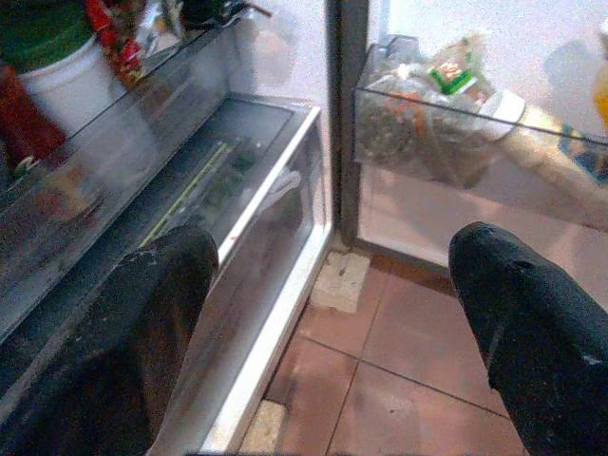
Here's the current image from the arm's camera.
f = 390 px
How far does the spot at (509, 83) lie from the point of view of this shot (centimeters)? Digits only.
39.0
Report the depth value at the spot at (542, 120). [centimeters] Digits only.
31.1
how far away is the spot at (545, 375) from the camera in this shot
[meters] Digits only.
0.063
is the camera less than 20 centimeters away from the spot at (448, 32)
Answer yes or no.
no
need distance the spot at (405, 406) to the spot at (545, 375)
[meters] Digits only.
0.676
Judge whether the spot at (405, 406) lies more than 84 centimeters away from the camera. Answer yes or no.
no
